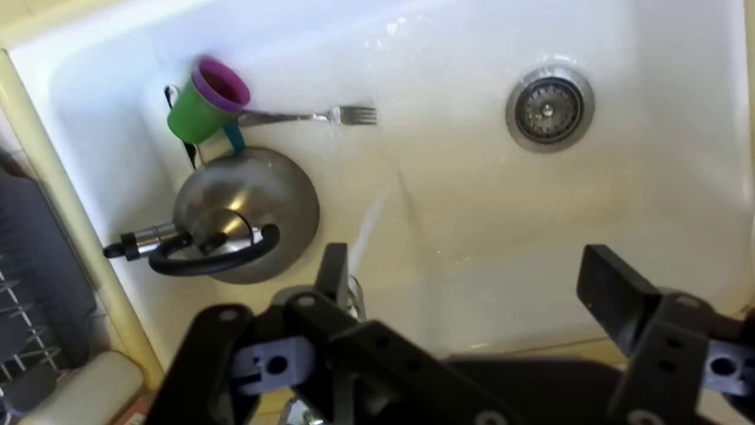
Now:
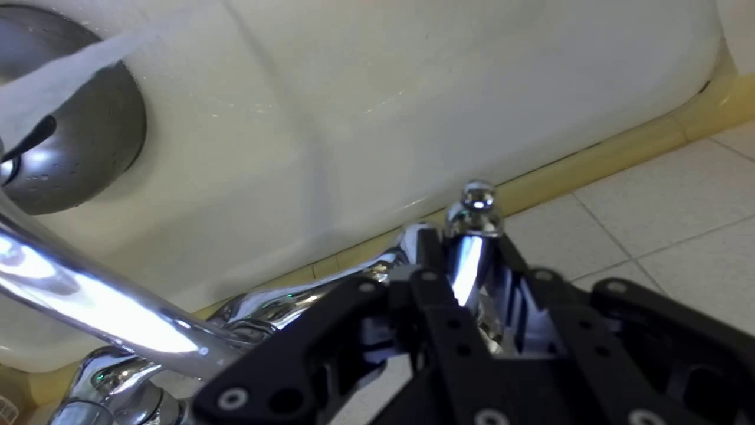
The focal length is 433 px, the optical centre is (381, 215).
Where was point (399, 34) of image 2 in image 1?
[513, 207]
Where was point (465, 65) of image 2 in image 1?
[560, 238]
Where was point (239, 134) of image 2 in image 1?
[376, 252]
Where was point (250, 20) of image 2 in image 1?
[408, 180]
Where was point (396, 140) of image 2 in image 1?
[495, 282]
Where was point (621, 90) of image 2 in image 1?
[687, 289]
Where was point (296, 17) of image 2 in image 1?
[441, 184]
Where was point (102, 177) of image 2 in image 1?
[279, 267]
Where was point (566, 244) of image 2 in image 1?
hidden
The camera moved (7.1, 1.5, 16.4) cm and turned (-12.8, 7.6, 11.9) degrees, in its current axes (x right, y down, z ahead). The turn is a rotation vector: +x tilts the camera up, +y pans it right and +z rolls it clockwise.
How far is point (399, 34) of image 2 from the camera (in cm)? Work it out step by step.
Match in image 1: (513, 207)
Lens distortion: small
With the camera's turn undone = (513, 207) rotated by (12.8, -7.6, -11.9) degrees = (441, 89)
Shift in y = 89 - 34 = 55 px
Pixels from centre = 89 - 215 = -126 px
Depth = (focal length * move down - pixels from centre * move ahead) / shift = (433 * 1.5 - (-126) * 16.4) / 55 = (649.5 - (-2066.4)) / 55 = 2715.9 / 55 = 49.4 cm
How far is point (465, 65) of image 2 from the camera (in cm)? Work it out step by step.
Match in image 1: (560, 238)
Lens distortion: small
With the camera's turn undone = (560, 238) rotated by (12.8, -7.6, -11.9) degrees = (490, 111)
Shift in y = 111 - 65 = 46 px
Pixels from centre = 111 - 215 = -104 px
Depth = (focal length * move down - pixels from centre * move ahead) / shift = (433 * 1.5 - (-104) * 16.4) / 46 = (649.5 - (-1705.6)) / 46 = 2355.1 / 46 = 51.2 cm
